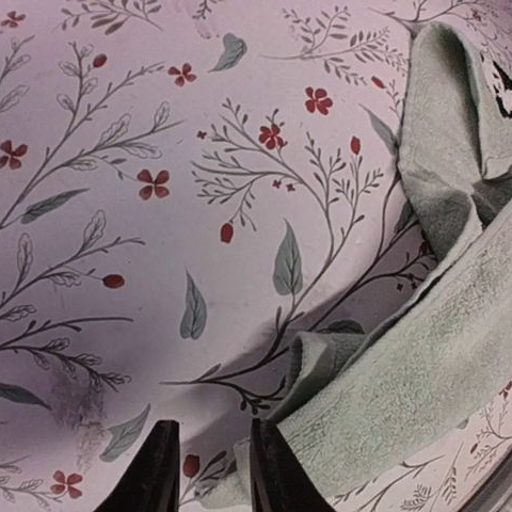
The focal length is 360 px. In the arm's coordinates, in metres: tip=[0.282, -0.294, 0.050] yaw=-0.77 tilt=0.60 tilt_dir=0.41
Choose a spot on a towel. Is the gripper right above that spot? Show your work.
Towel: at (368, 400)
Spot straight below the gripper: (186, 391)
Offset right in the picture ≈ 0.071 m
Offset up in the picture ≈ -0.006 m
Picture right, in the arm's axes = (cos(yaw), sin(yaw)) = (cos(-0.77), sin(-0.77)) = (0.718, -0.696)
Picture up, in the arm's axes = (-sin(yaw), cos(yaw)) = (0.696, 0.718)
Move = offset right * picture right + offset up * picture up = 0.071 * (0.718, -0.696) + (-0.006) * (0.696, 0.718) = (0.047, -0.054) m
Target = tip + move = (0.282, -0.294) + (0.047, -0.054) = (0.329, -0.348) m
Distance to move = sqrt(0.047^2 + (-0.054)^2) = 0.072 m
Lined up (within 0.02 m)? 0.072 >= 0.02, so no
